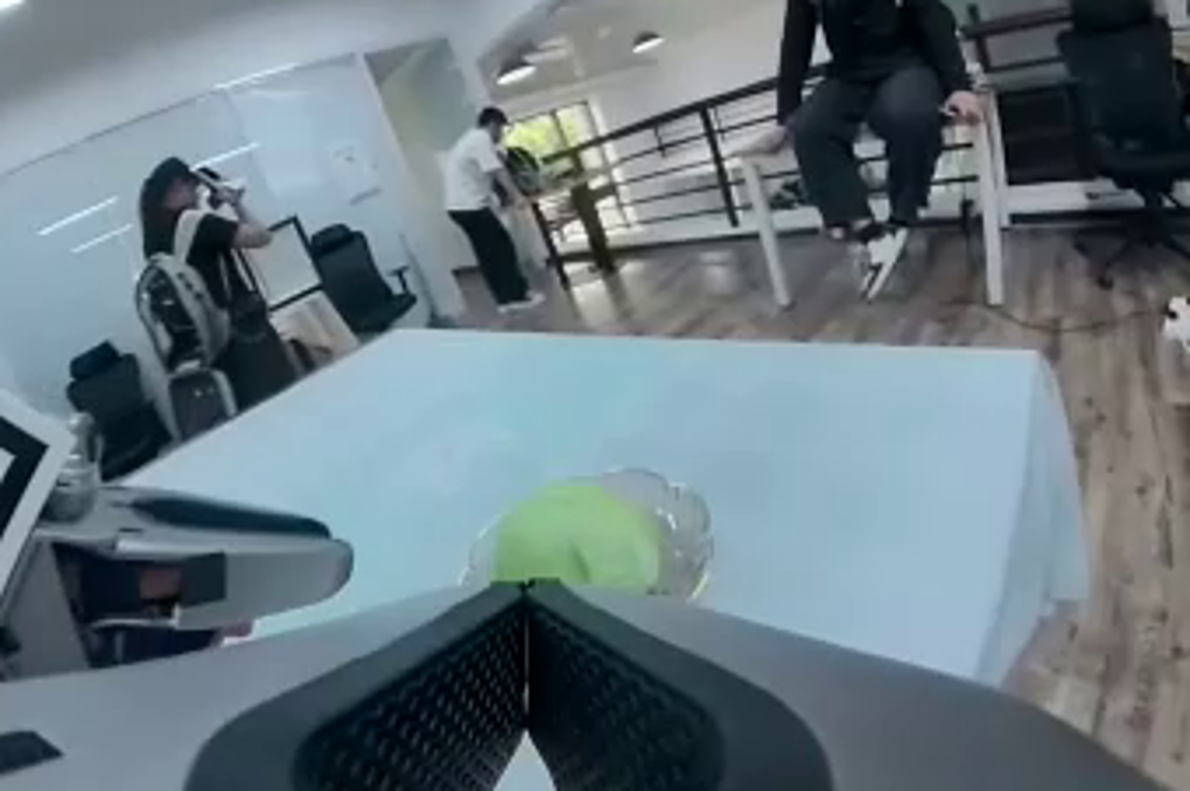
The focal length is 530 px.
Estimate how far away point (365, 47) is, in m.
3.74
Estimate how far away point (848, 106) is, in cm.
167.8
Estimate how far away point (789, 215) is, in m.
3.29
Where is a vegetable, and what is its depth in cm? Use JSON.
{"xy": [561, 540], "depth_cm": 28.5}
